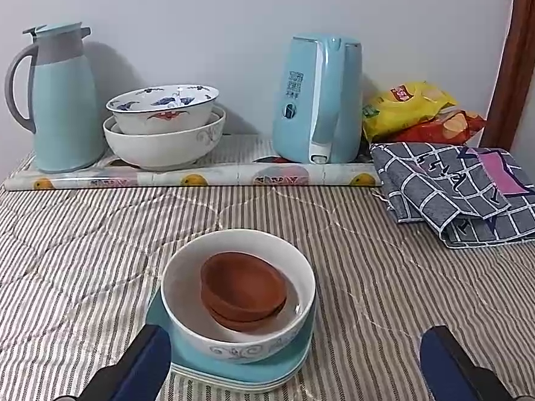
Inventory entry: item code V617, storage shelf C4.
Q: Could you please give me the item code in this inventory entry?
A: V617
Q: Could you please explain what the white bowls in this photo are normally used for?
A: They are normally used for holding or serving food.
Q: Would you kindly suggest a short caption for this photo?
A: Kitchenware on a striped tablecloth
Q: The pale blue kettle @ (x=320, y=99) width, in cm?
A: Somewhere near 13.1 cm.
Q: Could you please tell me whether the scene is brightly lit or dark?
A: Brightly lit
